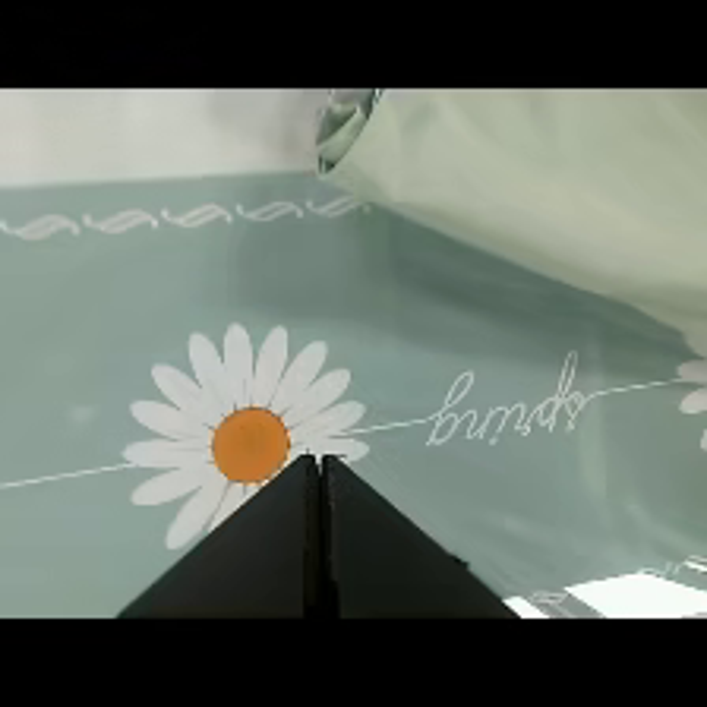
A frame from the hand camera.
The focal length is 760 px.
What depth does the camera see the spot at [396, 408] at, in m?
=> ~0.388 m.
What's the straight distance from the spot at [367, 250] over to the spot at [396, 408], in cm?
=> ~8.1 cm.
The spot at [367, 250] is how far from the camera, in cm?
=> ~37.8 cm.
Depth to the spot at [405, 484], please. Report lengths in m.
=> ~0.393 m.
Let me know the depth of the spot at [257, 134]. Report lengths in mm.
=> ~358 mm.
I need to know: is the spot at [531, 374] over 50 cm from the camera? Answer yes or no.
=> No.
